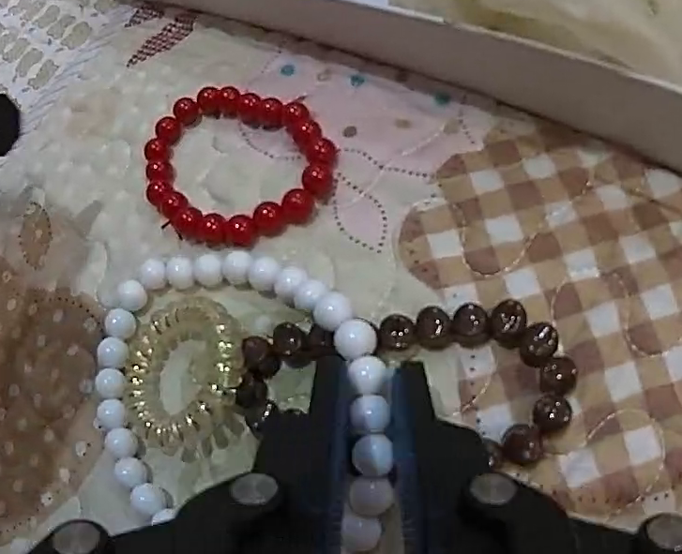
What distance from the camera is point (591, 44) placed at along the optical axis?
4.93 inches

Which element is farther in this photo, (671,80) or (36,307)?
(36,307)

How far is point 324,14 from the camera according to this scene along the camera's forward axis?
171 mm

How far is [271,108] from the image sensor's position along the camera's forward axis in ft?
0.59

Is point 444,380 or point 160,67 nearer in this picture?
point 444,380

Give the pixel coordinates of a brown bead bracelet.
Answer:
[479, 328]

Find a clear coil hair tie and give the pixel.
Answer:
(185, 371)

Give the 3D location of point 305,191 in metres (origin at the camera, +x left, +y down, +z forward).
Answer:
(0.010, -0.025, 0.165)

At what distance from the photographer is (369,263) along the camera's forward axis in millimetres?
156

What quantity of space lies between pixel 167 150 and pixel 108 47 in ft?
0.30

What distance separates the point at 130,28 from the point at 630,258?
0.23 m

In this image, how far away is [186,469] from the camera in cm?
14.4

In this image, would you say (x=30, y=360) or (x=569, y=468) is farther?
(x=30, y=360)

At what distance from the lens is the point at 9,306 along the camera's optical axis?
18.5cm

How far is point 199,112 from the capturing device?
0.19m

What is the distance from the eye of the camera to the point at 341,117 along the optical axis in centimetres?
18.0

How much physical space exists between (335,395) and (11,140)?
12.2 centimetres

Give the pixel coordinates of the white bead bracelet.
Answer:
[235, 272]

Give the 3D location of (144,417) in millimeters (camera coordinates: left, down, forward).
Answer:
(54, 39, 149)
